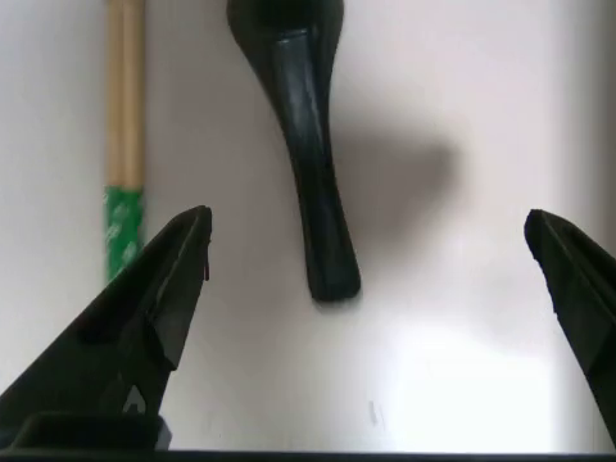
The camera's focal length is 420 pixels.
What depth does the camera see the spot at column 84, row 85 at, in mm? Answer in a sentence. The camera is 198 mm from the spot at column 84, row 85.
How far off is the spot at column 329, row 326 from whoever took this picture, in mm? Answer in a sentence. Its depth is about 202 mm.
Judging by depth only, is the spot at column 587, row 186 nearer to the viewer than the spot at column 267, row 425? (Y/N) Y.
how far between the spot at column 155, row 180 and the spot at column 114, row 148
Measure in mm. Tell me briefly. Straight line: 21 mm.
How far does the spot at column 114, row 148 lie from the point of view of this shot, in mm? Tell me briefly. Somewhere near 190 mm.
